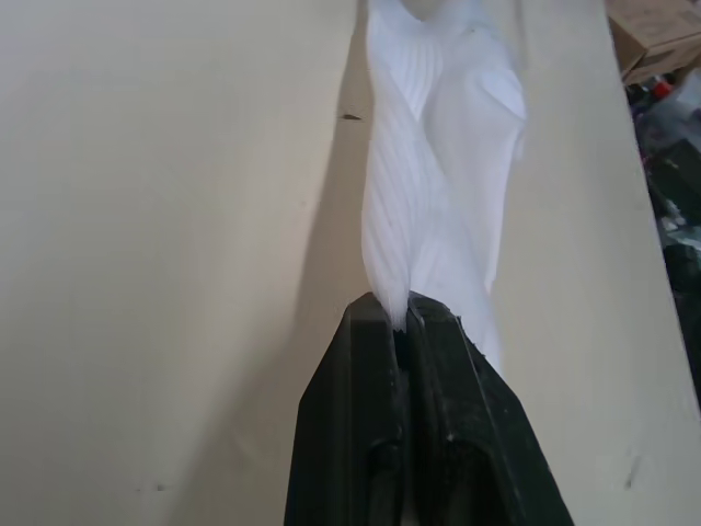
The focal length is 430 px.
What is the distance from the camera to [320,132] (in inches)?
5.65

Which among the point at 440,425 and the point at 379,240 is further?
the point at 379,240

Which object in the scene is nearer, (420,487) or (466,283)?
(420,487)

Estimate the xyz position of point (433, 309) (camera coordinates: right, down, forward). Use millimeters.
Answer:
(14, 8, 75)

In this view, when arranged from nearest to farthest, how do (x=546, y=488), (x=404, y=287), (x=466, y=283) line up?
(x=546, y=488)
(x=404, y=287)
(x=466, y=283)

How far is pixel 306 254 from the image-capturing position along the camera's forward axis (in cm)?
11.6

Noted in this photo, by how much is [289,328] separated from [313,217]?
35mm

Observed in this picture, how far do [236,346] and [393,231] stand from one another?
4.4cm

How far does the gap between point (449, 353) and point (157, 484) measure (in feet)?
0.202

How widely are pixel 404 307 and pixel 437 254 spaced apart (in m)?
0.027

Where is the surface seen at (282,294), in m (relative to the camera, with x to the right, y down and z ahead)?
(-0.017, 0.008, 0.108)

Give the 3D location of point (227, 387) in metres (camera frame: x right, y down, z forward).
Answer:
(-0.027, 0.027, 0.093)

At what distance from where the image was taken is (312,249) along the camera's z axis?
0.387 ft

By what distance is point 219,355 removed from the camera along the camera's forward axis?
0.314 ft

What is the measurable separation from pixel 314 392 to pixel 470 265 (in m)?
0.066

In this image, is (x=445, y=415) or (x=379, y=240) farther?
(x=379, y=240)

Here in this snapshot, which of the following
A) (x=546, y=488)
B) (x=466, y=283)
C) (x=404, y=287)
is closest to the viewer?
(x=546, y=488)

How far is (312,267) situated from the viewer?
0.115 metres

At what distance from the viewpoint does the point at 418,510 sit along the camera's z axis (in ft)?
0.205

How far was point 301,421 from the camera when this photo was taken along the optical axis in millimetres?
62

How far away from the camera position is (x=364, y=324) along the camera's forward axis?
7.1 centimetres

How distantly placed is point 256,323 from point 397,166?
0.160 feet

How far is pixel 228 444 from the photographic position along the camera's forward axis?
0.287 ft
